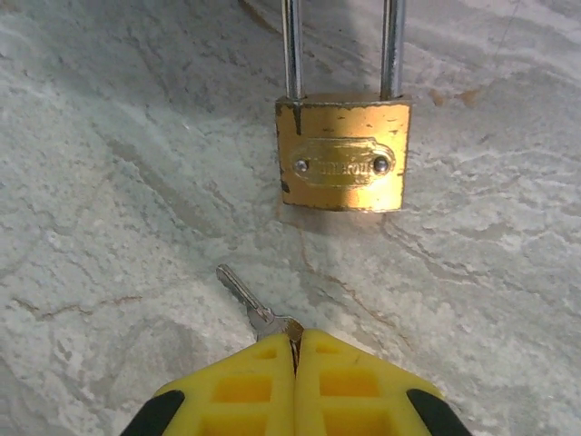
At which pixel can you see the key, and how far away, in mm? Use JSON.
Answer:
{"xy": [247, 300], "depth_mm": 100}

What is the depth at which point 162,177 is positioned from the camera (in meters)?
0.106

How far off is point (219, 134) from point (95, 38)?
0.054m

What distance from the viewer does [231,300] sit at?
0.101 m

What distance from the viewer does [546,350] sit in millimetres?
85

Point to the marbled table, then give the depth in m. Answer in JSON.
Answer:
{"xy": [109, 182], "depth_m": 0.110}

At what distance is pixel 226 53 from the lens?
0.103 meters

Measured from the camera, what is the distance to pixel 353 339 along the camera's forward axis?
0.310 feet

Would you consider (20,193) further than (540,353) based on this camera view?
Yes

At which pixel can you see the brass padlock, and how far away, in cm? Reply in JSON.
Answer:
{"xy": [343, 154], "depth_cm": 7.8}

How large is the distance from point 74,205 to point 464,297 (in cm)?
11.8

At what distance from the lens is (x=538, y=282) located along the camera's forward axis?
8.6 centimetres

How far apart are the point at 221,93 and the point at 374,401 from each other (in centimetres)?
8.8

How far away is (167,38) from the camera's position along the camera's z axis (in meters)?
0.107

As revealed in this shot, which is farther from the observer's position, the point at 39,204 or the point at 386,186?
the point at 39,204

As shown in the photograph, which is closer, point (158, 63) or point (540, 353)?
point (540, 353)

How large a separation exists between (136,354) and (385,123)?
0.096 metres

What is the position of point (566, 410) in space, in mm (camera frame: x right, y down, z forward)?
(66, 46, 84)

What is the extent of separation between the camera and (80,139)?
0.112 meters

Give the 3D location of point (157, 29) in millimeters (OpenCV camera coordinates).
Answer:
(-41, -58, 108)
